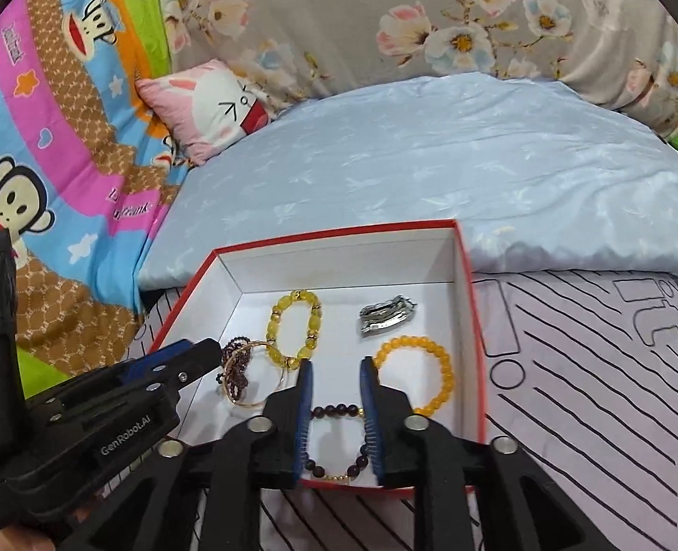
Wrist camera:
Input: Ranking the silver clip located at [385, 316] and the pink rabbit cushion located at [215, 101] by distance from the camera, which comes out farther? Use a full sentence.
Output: Checking the silver clip located at [385, 316] against the pink rabbit cushion located at [215, 101], the farther from the camera turns out to be the pink rabbit cushion.
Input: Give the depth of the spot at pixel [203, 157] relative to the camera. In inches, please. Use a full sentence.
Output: Looking through the camera, the spot at pixel [203, 157] is about 28.0 inches away.
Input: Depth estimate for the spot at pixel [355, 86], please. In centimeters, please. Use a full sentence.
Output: From the lens, the spot at pixel [355, 86] is about 83.2 centimeters away.
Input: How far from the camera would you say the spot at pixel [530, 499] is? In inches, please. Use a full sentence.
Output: The spot at pixel [530, 499] appears at a camera distance of 1.7 inches.
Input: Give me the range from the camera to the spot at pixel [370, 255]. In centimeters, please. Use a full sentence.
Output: The z-distance from the camera to the spot at pixel [370, 255] is 24.6 centimeters.
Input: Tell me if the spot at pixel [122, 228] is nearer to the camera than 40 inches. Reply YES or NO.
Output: YES
